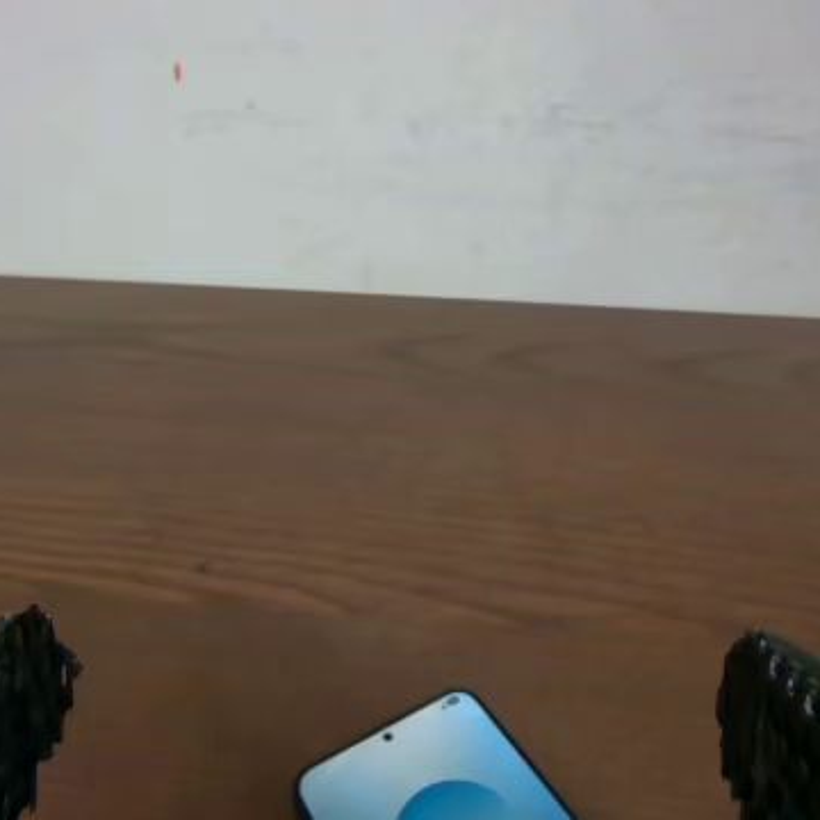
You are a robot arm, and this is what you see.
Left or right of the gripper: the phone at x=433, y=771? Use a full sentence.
To grasp the phone at x=433, y=771, the jaws have to slide right.
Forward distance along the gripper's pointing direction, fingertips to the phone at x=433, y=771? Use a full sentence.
Looking down the gripper's axis, the fingertips are behind the phone at x=433, y=771 by 10.0 cm.
